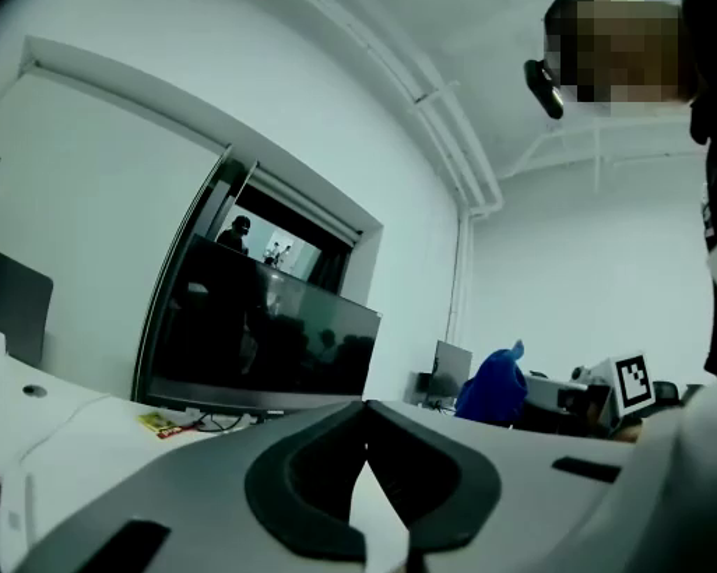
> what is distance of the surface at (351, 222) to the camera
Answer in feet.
4.0
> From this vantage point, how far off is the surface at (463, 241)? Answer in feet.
6.5
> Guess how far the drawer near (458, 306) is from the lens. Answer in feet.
no drawer in view
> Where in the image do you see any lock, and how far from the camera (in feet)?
no lock in view
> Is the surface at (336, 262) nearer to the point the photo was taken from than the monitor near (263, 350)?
no
